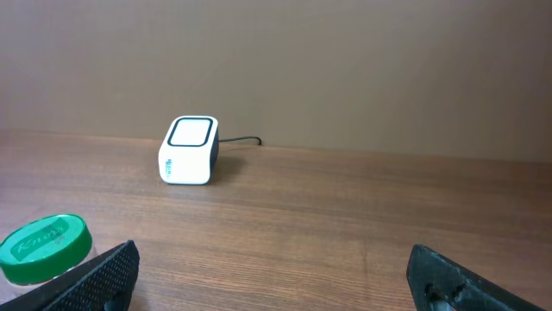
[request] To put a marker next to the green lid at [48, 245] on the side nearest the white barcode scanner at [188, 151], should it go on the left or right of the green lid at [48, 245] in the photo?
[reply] Right.
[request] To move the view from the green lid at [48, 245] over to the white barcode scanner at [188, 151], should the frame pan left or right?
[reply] Right.
